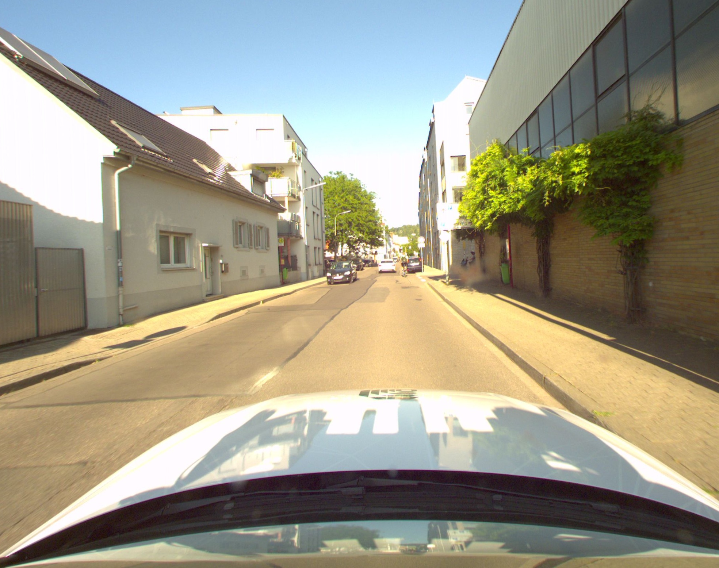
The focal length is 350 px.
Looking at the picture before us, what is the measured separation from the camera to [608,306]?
697 cm

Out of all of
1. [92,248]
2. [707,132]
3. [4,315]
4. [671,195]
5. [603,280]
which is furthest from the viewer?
[92,248]

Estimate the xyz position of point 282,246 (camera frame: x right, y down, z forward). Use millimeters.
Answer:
(-4893, -2405, 23000)

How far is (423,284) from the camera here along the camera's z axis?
63.6 ft

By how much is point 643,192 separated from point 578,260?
276cm

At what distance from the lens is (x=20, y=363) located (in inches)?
288

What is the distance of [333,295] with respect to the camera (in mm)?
16518

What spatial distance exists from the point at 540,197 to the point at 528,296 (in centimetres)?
417

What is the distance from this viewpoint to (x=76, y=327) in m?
9.65

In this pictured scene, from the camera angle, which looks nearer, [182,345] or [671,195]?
[671,195]

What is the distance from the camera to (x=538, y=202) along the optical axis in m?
7.66

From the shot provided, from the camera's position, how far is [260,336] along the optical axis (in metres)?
8.05

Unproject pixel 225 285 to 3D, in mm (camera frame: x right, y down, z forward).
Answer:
(-5754, 22, 15843)

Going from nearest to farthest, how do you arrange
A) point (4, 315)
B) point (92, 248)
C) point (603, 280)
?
point (603, 280), point (4, 315), point (92, 248)

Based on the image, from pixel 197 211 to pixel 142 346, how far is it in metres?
6.82

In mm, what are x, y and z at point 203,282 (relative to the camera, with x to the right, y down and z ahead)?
(-5976, -102, 14155)

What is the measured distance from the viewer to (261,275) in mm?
19594

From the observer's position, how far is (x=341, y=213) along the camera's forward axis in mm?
56282

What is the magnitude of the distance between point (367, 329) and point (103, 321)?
7.09 m

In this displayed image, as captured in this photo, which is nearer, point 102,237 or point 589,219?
point 589,219

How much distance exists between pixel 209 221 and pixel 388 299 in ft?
25.9

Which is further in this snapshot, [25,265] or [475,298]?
[475,298]

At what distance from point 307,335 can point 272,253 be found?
14.4m
